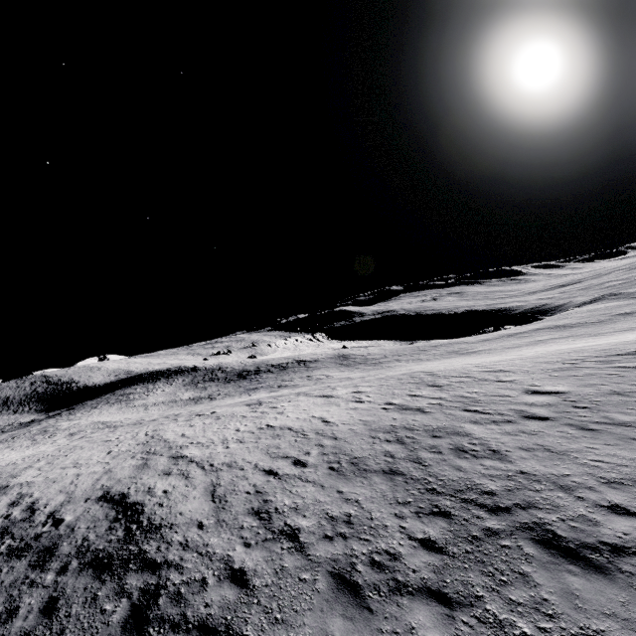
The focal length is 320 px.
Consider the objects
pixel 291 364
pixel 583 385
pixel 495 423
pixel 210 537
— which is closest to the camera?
pixel 210 537

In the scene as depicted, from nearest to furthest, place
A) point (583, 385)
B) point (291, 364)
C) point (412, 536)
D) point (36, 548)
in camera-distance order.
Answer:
point (412, 536), point (36, 548), point (583, 385), point (291, 364)

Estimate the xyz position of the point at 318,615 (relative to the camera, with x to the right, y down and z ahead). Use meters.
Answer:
(0.01, 5.29, 5.66)

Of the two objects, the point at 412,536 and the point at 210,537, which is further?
the point at 210,537

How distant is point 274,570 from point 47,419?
72746mm

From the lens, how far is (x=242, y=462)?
1197cm

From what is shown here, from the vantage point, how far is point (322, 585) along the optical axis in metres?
6.22

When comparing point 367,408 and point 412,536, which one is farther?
point 367,408

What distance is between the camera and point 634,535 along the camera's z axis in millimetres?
6082

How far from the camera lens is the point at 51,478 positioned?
1338cm

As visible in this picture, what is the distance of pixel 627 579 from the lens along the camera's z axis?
5293mm

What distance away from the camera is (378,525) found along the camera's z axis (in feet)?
24.9

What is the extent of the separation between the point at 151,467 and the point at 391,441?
9569 millimetres

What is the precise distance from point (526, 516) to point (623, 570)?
1.71m

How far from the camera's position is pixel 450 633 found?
499cm

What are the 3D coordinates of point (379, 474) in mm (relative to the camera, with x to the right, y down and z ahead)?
(1865, 4776, 9703)

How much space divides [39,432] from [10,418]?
2205 inches

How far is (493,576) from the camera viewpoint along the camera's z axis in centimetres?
580

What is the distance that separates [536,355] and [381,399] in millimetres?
15929

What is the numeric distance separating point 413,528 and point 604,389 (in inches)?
451

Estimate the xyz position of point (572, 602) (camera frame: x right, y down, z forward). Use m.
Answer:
(4.10, 4.57, 5.11)

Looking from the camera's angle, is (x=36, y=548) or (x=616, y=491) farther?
(x=36, y=548)

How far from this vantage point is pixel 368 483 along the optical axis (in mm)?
9328
